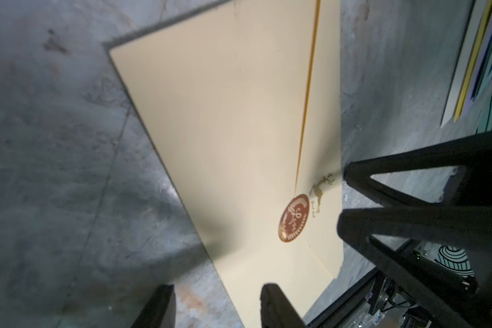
Q: Cutting away the image from the top down, is the maroon seal near x=292, y=221 gone before the envelope near x=231, y=79?
A: no
Q: After a horizontal flip of this photo, the gripper would be on which side of the maroon seal near x=292, y=221: right or left?
A: right
Q: If the lens is focused on the envelope near x=231, y=79, should I tell the photographer to turn the focus farther or nearer to sharpen the maroon seal near x=292, y=221?
A: farther
Q: If a portrait-mode effect kept the foreground crisp and blurred the background, which of the envelope near x=231, y=79 or the maroon seal near x=292, y=221 would end up blurrier?
A: the maroon seal
